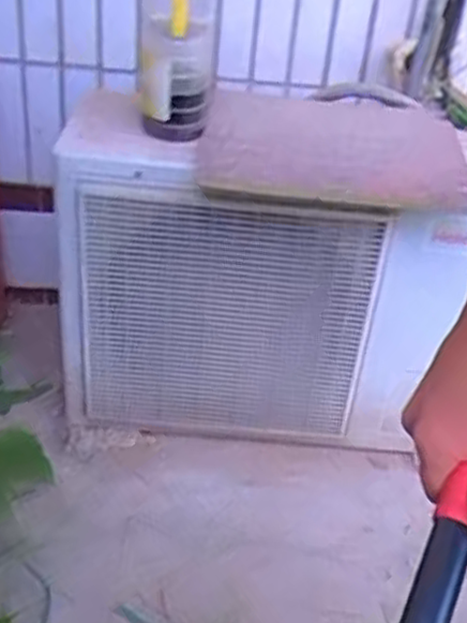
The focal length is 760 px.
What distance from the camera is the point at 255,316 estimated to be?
122.8cm

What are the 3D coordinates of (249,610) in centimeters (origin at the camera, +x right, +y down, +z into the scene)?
(2.3, 44.2, 113.8)

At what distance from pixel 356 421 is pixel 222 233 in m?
0.454

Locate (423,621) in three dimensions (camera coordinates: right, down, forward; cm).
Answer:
(10.0, 16.3, 40.4)

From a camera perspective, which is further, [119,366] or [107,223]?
[119,366]

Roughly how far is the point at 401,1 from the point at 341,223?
0.486m

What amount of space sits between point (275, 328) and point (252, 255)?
0.501 feet

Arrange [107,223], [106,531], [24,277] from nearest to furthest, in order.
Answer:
[107,223] < [106,531] < [24,277]

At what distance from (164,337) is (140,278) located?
0.124 m

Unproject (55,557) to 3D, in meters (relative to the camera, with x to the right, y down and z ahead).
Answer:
(-0.273, 0.376, 1.184)

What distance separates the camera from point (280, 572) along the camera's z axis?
47.11 inches

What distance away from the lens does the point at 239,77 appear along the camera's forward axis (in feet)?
4.506

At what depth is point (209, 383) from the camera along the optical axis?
1.308 m

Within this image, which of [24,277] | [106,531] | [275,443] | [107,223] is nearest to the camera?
[107,223]

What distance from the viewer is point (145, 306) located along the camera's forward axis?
120.5cm

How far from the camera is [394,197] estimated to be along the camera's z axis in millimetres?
1082

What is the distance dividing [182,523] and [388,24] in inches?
36.61

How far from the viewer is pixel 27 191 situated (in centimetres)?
144.2

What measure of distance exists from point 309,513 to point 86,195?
635 millimetres

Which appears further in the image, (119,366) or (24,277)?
(24,277)

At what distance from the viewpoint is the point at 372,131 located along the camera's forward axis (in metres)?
1.239

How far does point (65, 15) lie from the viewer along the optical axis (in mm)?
1341

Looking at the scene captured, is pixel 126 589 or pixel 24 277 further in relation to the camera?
pixel 24 277
